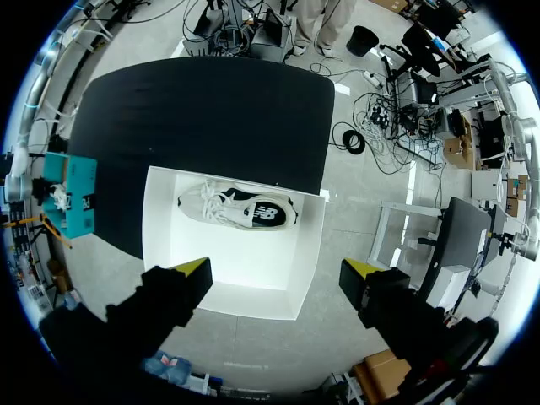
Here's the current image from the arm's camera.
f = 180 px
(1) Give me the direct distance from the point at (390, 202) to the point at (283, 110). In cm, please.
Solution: 124.9
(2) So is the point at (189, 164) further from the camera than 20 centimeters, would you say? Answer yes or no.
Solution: Yes
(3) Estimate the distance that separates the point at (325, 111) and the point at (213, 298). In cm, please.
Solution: 60.1
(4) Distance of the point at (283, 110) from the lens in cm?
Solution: 45.7
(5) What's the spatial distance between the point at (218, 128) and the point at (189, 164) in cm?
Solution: 12.9
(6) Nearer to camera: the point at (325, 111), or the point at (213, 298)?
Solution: point at (213, 298)
